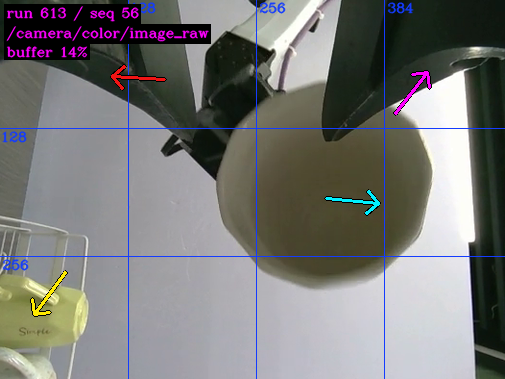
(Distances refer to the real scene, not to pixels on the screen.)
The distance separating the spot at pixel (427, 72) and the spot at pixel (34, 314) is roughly 523 millimetres.
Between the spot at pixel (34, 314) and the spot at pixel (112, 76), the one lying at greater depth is the spot at pixel (34, 314).
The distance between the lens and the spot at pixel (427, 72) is 80 millimetres.
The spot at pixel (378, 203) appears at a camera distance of 176 millimetres.
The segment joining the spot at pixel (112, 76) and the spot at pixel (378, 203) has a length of 134 millimetres.
